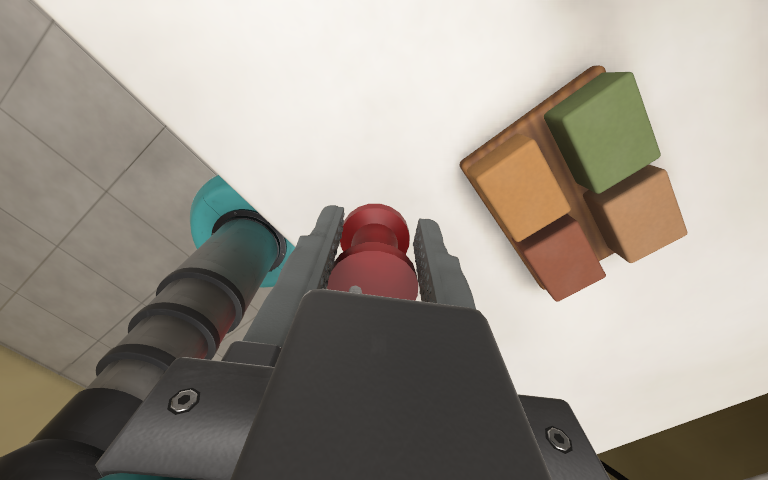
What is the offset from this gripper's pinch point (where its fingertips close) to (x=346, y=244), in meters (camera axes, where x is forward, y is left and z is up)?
(0.020, 0.021, -0.010)

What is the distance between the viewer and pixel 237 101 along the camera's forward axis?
31.7cm

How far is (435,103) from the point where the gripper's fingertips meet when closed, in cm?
21.1

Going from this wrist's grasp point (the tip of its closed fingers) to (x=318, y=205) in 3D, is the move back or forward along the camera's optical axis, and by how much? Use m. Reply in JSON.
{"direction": "forward", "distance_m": 0.203}

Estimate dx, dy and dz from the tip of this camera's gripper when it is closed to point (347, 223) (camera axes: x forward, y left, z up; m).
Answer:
(0.015, 0.020, 0.002)

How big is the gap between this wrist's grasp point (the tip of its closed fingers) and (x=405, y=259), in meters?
0.034

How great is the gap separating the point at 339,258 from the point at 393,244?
0.038m

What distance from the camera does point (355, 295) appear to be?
5.0cm

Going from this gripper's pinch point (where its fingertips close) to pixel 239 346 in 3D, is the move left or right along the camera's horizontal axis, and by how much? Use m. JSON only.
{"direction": "left", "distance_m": 0.032}

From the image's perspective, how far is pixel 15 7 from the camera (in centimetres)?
89.0

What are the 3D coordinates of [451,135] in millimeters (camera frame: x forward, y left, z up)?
(335, -74, 115)

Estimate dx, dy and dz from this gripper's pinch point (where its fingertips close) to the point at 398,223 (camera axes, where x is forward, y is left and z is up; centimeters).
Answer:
(1.5, -1.1, 0.2)

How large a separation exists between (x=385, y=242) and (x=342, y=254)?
0.028m

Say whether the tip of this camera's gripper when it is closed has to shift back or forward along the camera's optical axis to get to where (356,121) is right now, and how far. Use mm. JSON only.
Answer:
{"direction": "forward", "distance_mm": 159}

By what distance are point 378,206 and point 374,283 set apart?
2.21 inches

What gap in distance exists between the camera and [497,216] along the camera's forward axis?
0.346 metres

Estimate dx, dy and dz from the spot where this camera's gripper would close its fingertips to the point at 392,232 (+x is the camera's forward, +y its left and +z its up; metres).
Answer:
(0.012, -0.007, -0.003)

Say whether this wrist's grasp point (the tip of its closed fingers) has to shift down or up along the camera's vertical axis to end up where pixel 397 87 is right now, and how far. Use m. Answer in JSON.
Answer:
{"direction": "up", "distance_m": 0.149}

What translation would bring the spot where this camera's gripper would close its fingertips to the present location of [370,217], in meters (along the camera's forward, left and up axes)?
(0.012, 0.006, 0.006)

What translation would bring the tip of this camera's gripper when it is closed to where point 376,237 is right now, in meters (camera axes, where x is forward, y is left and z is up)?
(-0.004, 0.002, -0.006)
